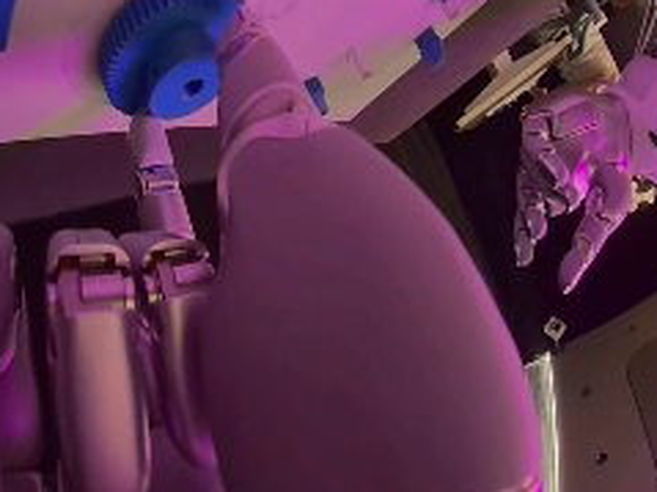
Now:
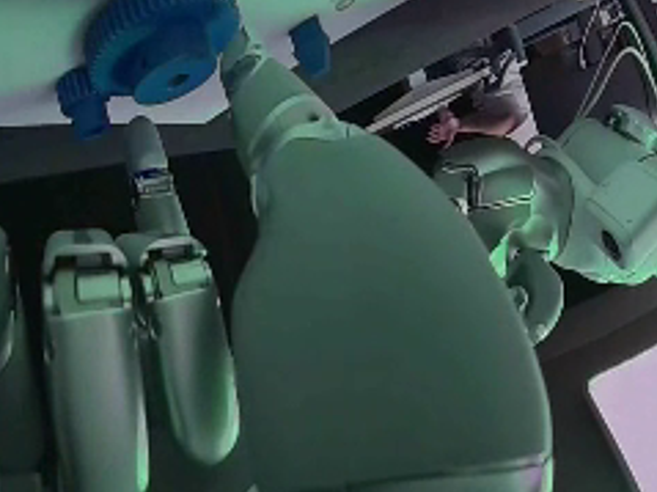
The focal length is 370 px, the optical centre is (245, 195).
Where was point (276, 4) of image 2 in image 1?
[411, 24]
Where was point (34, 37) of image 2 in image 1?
[300, 59]
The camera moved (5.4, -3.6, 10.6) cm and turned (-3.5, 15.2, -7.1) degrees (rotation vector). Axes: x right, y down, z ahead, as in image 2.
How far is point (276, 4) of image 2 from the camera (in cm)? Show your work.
In image 1: (411, 24)
Lens distortion: too large to triangulate
Depth by eye ≈ 16.6 cm
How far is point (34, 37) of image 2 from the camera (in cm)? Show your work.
In image 1: (300, 59)
Lens distortion: too large to triangulate
Depth by eye ≈ 10.6 cm
